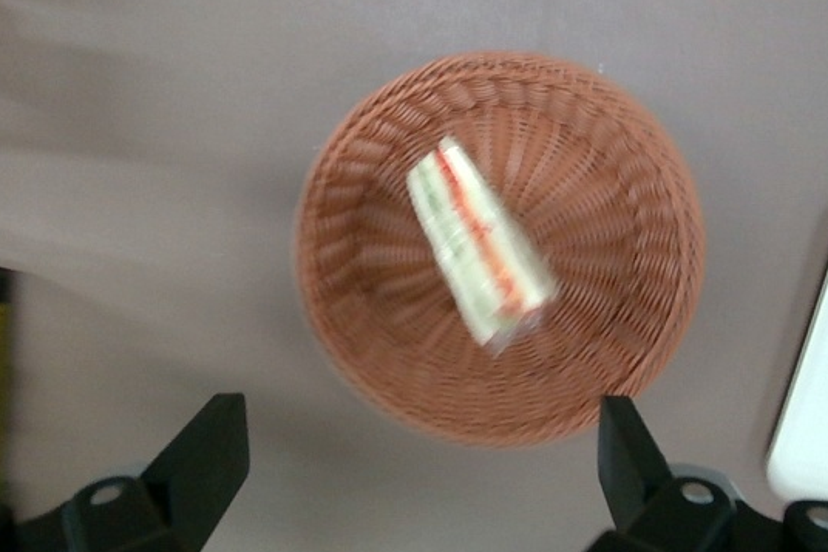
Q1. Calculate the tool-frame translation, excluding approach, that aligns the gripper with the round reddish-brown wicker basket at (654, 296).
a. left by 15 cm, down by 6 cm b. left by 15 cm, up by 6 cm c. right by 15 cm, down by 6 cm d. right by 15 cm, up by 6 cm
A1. c.

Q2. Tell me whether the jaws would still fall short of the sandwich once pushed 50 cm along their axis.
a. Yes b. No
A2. b.

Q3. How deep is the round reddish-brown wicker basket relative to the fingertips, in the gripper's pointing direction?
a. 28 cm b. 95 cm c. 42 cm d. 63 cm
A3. a.

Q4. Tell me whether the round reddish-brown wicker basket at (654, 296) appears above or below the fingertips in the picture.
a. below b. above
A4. b.

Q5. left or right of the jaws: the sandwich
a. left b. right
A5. b.

